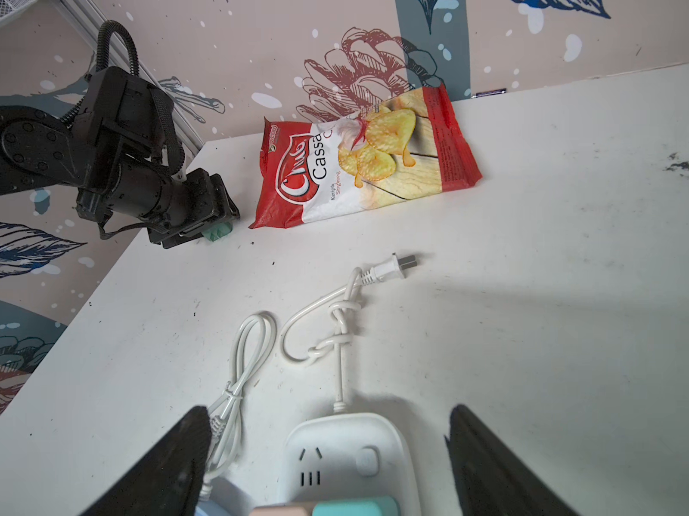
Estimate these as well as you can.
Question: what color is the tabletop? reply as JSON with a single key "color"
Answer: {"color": "white"}

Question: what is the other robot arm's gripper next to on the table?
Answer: the left end of the snack bag

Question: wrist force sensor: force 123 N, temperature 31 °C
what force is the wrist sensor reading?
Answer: The wrist sensor reads a force of 123 N.

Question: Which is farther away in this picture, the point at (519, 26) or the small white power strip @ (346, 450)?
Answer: The point at (519, 26) is further.

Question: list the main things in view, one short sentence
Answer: There's a snack bag, a power strip with its cord and plug, another white cable, a black robot arm, and patterned wallpaper behind a table.

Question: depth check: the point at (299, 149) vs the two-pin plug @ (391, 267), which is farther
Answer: The point at (299, 149), I'd say.

